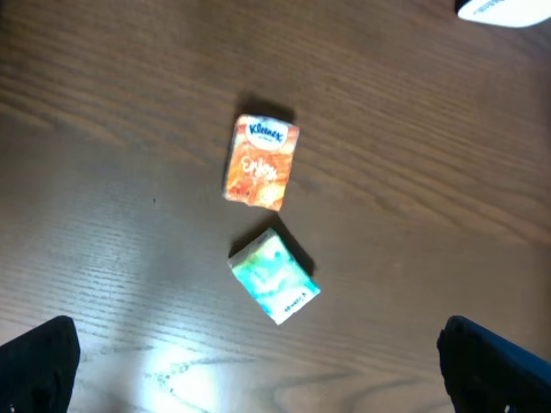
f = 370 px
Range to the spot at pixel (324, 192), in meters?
It's 0.366 m away.

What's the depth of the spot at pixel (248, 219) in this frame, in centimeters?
Roughly 35.2 cm.

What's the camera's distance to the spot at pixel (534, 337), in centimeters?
Its depth is about 46.4 cm.

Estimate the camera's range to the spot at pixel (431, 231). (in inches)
Its depth is about 15.8 in.

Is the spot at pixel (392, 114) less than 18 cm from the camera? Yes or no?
no

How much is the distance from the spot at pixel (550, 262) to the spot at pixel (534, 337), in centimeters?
9.6 cm or so.

